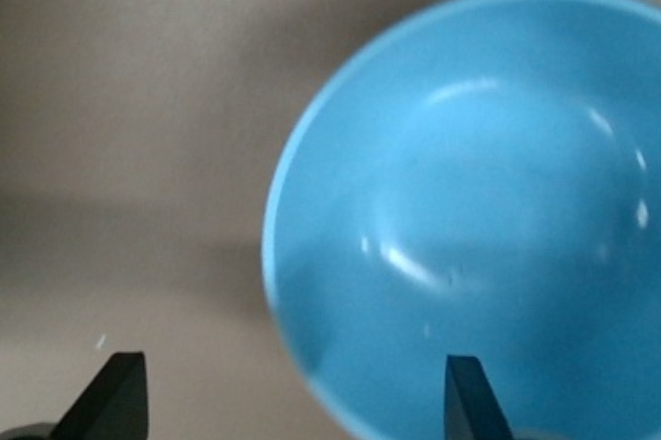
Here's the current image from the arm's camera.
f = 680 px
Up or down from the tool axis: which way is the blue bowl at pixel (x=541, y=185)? up
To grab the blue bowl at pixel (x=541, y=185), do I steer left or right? right
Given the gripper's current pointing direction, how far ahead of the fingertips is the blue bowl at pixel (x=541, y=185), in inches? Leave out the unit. 2.4
